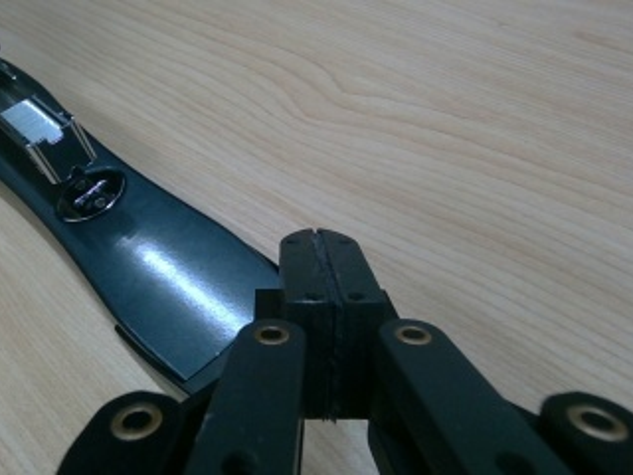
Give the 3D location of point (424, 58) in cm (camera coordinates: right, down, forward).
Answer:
(5.5, -9.3, 22.8)

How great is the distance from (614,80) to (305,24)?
15.8cm

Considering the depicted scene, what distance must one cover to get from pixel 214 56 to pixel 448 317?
0.611ft

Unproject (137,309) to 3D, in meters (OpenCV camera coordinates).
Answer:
(-0.056, 0.023, 0.131)

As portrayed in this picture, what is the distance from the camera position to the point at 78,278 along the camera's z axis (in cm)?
15.4

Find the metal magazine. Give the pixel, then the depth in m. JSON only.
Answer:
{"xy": [28, 119], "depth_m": 0.138}

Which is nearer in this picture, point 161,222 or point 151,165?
point 161,222

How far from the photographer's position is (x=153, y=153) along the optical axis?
0.629ft

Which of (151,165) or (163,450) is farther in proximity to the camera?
(151,165)

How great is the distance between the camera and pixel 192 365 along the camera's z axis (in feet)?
0.393

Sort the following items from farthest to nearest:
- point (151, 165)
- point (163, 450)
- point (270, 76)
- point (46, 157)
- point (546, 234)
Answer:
point (270, 76) > point (151, 165) > point (546, 234) > point (46, 157) > point (163, 450)

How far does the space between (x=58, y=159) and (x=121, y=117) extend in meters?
0.078

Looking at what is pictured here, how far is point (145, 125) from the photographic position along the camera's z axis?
20.4 cm

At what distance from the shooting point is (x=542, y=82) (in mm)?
213

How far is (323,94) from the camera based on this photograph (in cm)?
21.3

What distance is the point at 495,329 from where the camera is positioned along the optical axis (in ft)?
0.464

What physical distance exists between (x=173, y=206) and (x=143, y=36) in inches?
6.13

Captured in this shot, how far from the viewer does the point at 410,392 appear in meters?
0.055
